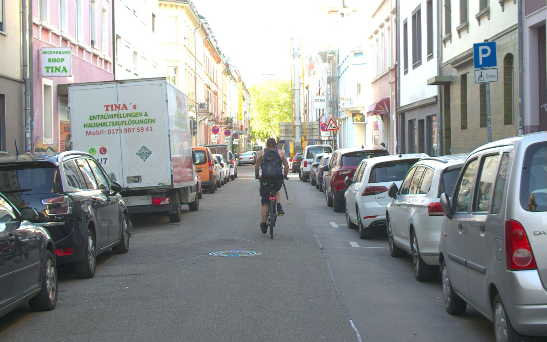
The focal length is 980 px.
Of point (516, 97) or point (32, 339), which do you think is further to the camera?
point (516, 97)

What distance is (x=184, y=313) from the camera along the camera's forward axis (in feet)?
29.8

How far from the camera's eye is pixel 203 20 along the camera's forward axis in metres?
78.6

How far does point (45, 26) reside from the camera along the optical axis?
27.1 m

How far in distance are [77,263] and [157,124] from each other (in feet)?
29.6

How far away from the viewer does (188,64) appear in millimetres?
70255

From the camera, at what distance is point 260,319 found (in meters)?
8.76

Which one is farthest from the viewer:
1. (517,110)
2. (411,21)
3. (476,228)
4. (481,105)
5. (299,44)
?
(299,44)

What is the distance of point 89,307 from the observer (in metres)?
9.69

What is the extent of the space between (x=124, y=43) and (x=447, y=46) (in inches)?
575

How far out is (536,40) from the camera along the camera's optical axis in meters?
20.6

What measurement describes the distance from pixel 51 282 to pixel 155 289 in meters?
1.54

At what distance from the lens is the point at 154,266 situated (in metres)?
13.1

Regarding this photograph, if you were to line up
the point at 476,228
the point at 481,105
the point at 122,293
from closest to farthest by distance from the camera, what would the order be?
the point at 476,228 → the point at 122,293 → the point at 481,105

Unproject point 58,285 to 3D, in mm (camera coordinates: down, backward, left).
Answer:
(1184, -9853, 2148)

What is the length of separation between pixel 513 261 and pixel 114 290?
5.53m

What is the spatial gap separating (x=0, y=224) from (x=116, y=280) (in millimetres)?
3762

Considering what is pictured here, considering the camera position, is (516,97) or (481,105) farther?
(481,105)

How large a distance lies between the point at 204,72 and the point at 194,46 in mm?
6979

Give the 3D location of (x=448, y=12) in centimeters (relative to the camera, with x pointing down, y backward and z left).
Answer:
(-497, -3150, -571)

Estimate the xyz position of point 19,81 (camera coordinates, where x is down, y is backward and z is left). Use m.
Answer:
(-2.10, -24.14, 6.25)

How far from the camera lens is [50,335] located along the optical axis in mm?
8269

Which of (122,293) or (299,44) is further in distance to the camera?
(299,44)
